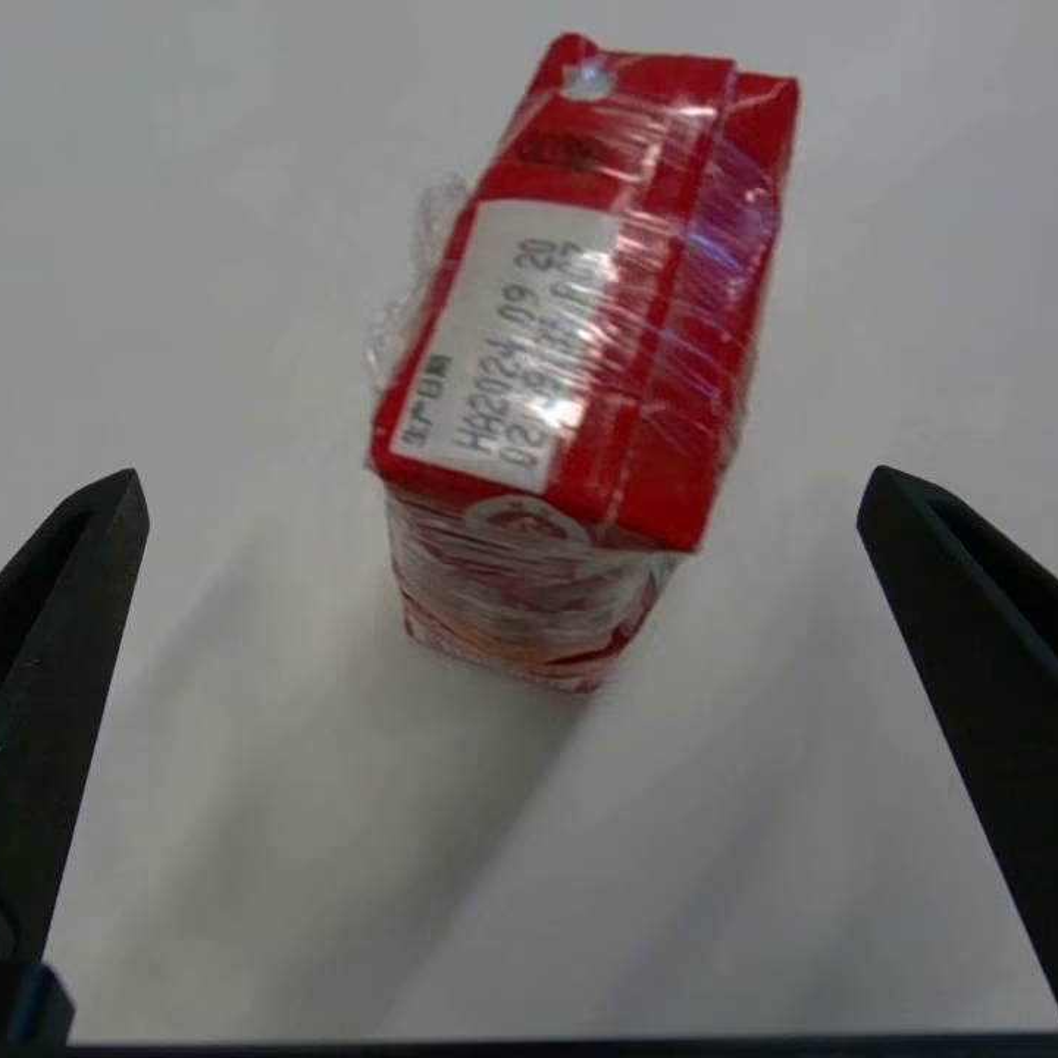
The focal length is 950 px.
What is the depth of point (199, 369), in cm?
17.6
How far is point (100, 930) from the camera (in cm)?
15.0
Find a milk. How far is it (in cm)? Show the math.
Pixel: (585, 354)
Edges: (410, 299), (744, 407)
Apparent size = √((744 − 410)² + (407 − 299)²) = 351 px
True size ≈ 3.2 cm
Distance from the camera = focal length × true size / apparent size = 950 × 3.2 / 351 = 8.7 cm
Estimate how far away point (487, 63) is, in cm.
19.4
